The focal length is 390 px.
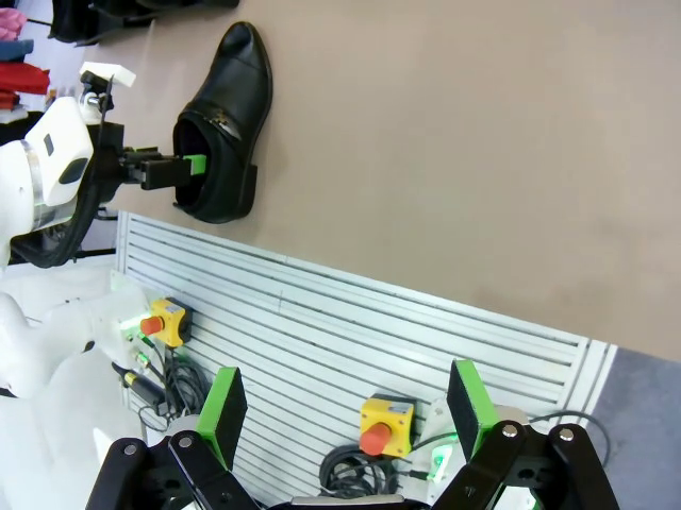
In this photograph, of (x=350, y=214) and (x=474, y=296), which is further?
(x=350, y=214)

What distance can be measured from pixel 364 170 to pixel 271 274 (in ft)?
1.015

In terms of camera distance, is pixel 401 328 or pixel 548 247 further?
pixel 401 328

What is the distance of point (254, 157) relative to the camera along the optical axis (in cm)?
48.2

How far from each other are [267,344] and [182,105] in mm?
438

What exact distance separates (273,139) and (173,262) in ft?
1.466

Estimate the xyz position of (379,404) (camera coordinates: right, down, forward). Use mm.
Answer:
(58, 213, 550)

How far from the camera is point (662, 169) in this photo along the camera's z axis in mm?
276

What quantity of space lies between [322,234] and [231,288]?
33.0cm

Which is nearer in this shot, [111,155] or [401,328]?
[111,155]

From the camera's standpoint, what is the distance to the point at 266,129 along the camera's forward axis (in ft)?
1.538

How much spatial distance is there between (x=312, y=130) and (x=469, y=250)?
228 mm

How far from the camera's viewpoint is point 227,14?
48.0 cm

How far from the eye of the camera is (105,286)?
1.038m

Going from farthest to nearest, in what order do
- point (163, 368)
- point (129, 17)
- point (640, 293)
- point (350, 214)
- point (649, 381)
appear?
point (649, 381) > point (163, 368) > point (129, 17) > point (350, 214) > point (640, 293)

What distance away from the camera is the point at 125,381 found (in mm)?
898

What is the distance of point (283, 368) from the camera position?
0.674 m

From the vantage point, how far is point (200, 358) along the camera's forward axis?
0.777 metres

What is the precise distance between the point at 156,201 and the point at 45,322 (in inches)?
13.98

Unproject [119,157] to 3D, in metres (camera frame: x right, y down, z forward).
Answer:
(-0.220, -0.104, 0.332)

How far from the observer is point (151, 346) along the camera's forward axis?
78.4 centimetres

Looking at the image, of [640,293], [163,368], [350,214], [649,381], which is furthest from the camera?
[649,381]

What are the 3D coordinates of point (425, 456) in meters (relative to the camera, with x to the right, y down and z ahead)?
(0.134, 0.308, 0.549)
